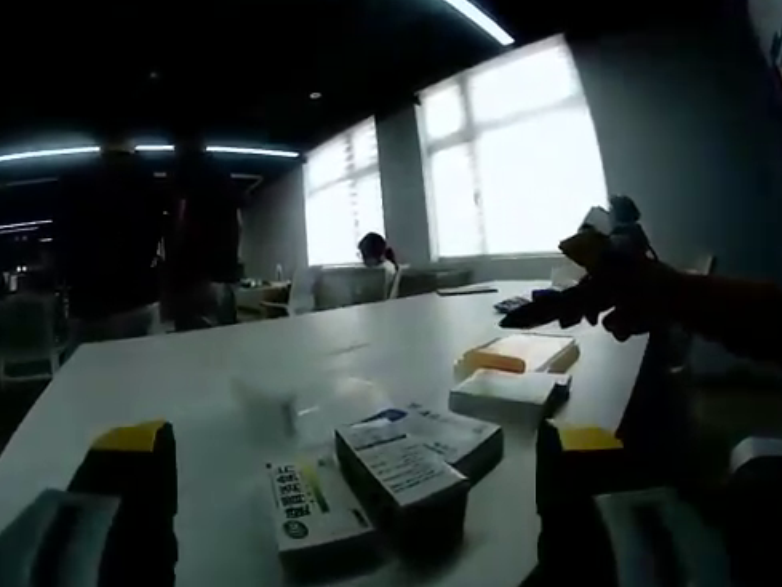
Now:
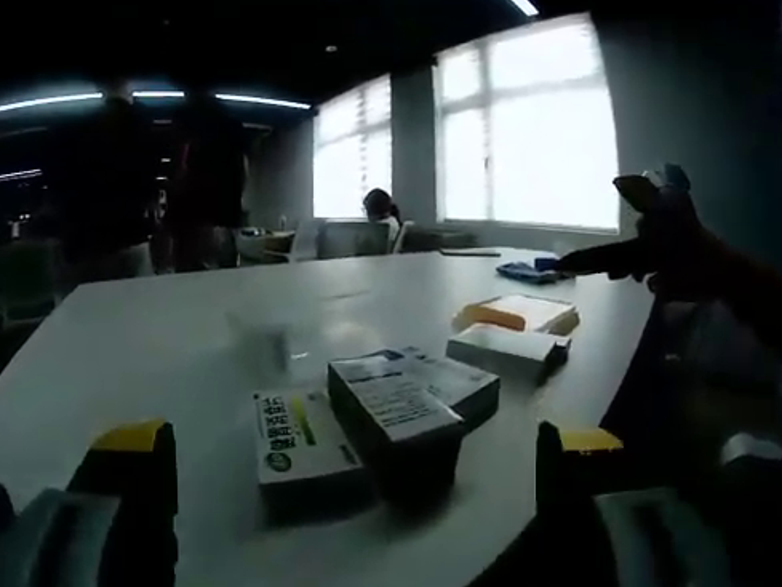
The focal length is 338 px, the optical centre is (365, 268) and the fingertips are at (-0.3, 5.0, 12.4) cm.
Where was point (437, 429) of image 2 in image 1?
[443, 490]
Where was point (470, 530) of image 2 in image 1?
[478, 580]
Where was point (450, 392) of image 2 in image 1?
[455, 447]
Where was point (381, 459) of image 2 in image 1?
[391, 522]
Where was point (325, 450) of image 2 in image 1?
[339, 515]
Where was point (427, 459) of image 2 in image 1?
[435, 518]
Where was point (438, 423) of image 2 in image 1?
[444, 484]
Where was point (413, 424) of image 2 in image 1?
[420, 488]
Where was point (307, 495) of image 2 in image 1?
[324, 557]
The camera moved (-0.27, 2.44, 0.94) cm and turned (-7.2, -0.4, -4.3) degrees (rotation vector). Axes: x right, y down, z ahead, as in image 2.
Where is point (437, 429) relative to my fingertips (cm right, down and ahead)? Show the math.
In image 1: (443, 490)
Lens distortion: too large to triangulate
Depth ≈ 18.1 cm
Right of the camera ≈ 4.3 cm
Down from the camera ≈ 9.6 cm
From the fingertips = (right, down, depth) - fingertips = (4.3, 9.6, 18.1) - (-0.3, 5.0, 12.4) = (4.6, 4.6, 5.7) cm
Between the fingers? no
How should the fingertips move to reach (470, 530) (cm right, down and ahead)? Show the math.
In image 1: (478, 580)
Lens distortion: too large to triangulate
Depth ≈ 14.8 cm
Right of the camera ≈ 6.3 cm
Down from the camera ≈ 15.5 cm
From the fingertips = (right, down, depth) - fingertips = (6.3, 15.5, 14.8) - (-0.3, 5.0, 12.4) = (6.6, 10.5, 2.4) cm
Between the fingers? no
